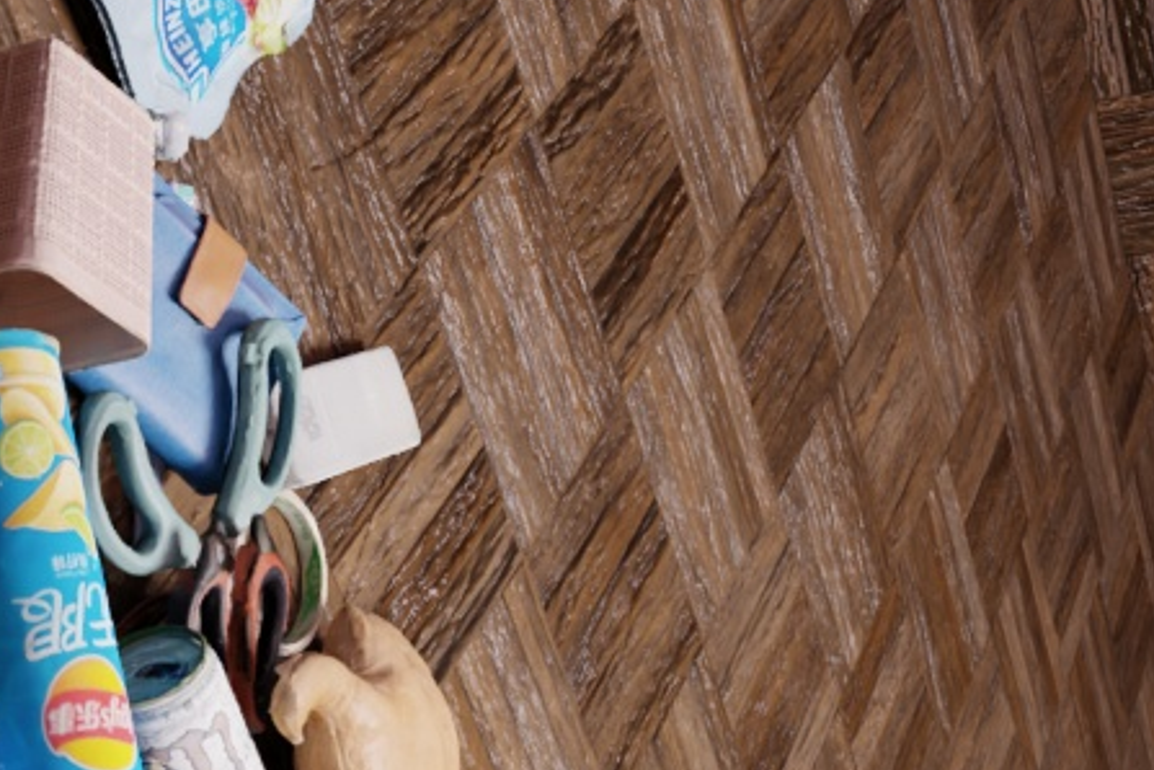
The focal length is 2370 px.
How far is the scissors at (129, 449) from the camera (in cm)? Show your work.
Opposite edges: (284, 323), (111, 566)
True size across the view ≈ 13.3 cm
Apparent size = √((284 − 111)² + (566 − 323)²) = 298 px
Distance from the camera = focal length × true size / apparent size = 2370 × 13.3 / 298 = 105.8 cm
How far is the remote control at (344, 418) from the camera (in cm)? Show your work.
Opposite edges: (282, 481), (423, 435)
True size across the view ≈ 7.8 cm
Apparent size = √((423 − 282)² + (481 − 435)²) = 148 px
Distance from the camera = focal length × true size / apparent size = 2370 × 7.8 / 148 = 124.9 cm
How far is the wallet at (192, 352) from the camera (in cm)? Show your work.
Opposite edges: (166, 181), (206, 494)
True size across the view ≈ 14.5 cm
Apparent size = √((206 − 166)² + (494 − 181)²) = 316 px
Distance from the camera = focal length × true size / apparent size = 2370 × 14.5 / 316 = 108.8 cm
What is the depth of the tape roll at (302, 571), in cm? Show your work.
Opposite edges: (295, 489), (282, 658)
True size across the view ≈ 8.6 cm
Apparent size = √((295 − 282)² + (658 − 489)²) = 169 px
Distance from the camera = focal length × true size / apparent size = 2370 × 8.6 / 169 = 120.6 cm
